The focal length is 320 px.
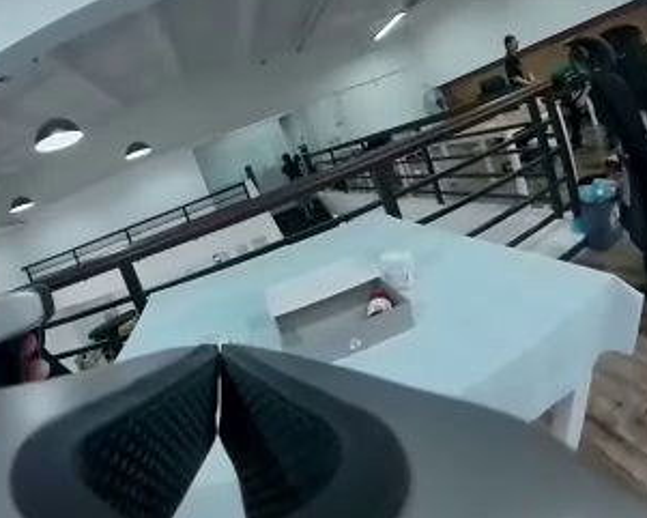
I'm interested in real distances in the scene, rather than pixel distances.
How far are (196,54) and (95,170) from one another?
10.694ft

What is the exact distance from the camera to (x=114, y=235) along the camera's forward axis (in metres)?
5.954

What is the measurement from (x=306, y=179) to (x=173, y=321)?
85.5cm

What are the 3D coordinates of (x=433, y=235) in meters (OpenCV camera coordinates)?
(0.325, -0.062, 1.000)

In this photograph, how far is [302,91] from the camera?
6389mm

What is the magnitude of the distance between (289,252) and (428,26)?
7042 millimetres

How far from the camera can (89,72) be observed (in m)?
3.372

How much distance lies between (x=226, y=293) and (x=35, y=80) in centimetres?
450.8

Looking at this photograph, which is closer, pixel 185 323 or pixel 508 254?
pixel 508 254

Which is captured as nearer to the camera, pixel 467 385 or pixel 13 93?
pixel 467 385

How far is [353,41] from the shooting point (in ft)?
21.195

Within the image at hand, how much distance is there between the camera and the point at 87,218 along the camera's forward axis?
5.675 meters

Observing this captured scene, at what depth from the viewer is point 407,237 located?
3.475 feet

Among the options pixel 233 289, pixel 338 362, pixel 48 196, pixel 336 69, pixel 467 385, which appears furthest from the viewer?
pixel 336 69

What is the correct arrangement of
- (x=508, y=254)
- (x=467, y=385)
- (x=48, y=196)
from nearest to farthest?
(x=467, y=385) → (x=508, y=254) → (x=48, y=196)

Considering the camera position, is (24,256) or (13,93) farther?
(24,256)

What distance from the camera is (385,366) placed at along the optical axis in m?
0.554

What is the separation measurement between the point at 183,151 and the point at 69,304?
3946mm

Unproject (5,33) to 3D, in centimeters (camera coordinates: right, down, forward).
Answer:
(-143.7, -101.3, 77.3)

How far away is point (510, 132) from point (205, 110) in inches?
220.01

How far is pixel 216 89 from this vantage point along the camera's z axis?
19.101ft

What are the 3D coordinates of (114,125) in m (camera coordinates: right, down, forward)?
(-4.189, -2.644, 5.276)

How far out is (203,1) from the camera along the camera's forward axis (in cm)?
311.6
